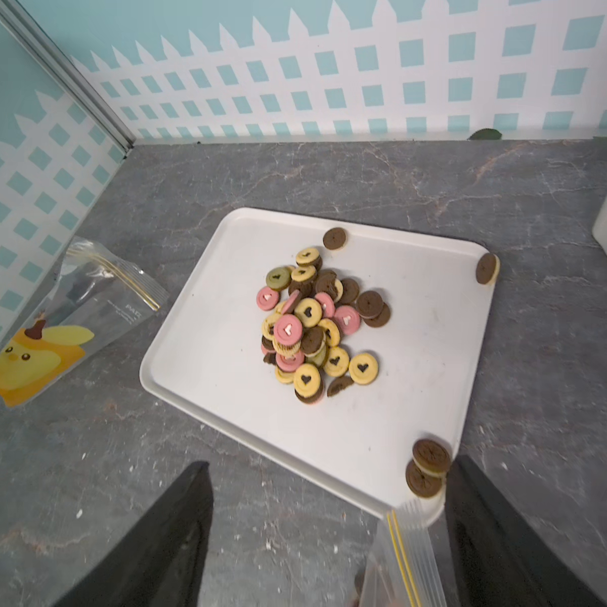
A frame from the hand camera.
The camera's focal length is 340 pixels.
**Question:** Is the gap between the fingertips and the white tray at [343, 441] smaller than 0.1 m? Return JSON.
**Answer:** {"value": false}

